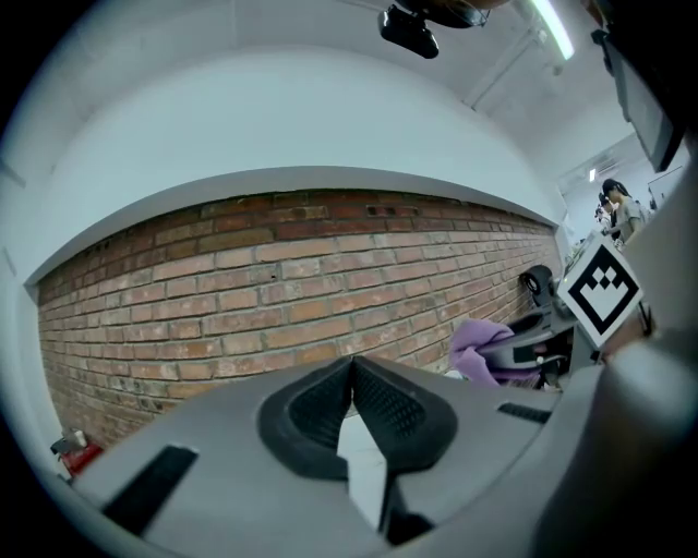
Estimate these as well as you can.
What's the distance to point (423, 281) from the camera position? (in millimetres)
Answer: Maybe 541 mm.
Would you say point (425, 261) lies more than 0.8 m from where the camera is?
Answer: nope
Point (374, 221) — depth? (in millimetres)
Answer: 535 mm from the camera.
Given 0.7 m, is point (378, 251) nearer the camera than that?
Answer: yep
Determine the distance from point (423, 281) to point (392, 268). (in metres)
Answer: About 0.131 m.
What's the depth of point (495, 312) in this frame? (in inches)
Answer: It's 24.6 in away.
